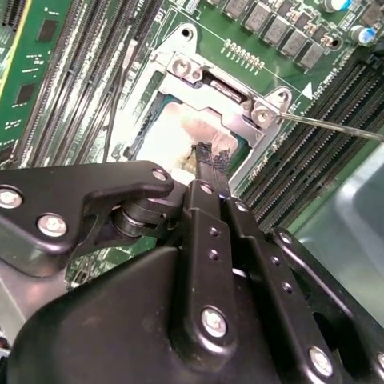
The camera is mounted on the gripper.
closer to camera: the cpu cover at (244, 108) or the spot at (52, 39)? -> The spot at (52, 39).
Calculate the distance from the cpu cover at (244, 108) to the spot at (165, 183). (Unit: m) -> 0.071 m.
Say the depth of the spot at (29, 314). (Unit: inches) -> 2.4 in.
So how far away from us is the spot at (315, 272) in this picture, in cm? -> 10.7 cm.
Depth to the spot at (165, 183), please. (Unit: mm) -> 111 mm.
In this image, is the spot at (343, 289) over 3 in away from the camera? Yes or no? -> Yes.
